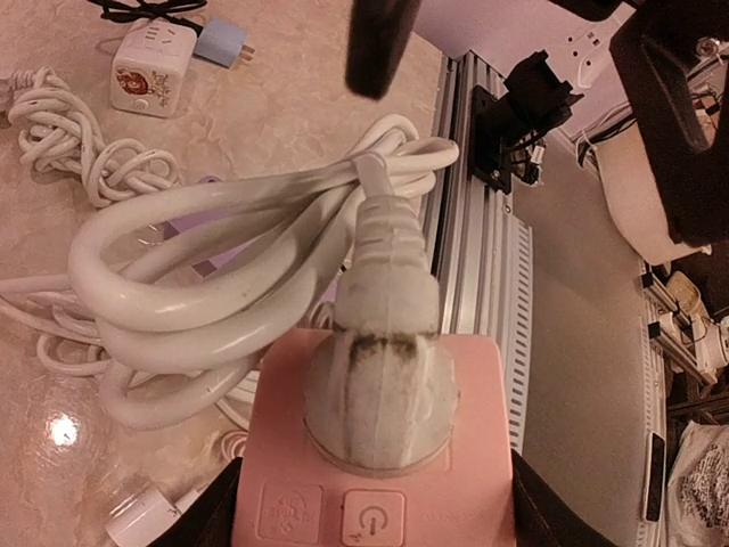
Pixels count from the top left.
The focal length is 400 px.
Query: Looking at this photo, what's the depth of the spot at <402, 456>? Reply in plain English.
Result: The distance between the lens and the spot at <402, 456> is 7.3 centimeters.
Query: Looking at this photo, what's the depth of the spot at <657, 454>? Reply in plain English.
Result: The distance between the lens and the spot at <657, 454> is 51.6 centimeters.
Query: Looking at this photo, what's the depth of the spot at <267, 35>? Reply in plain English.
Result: The distance between the lens and the spot at <267, 35> is 38.2 centimeters.
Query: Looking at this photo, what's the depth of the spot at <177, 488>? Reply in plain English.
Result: The distance between the lens and the spot at <177, 488> is 20.7 centimeters.
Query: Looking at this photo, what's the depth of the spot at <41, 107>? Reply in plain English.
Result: The distance between the lens and the spot at <41, 107> is 18.8 centimeters.
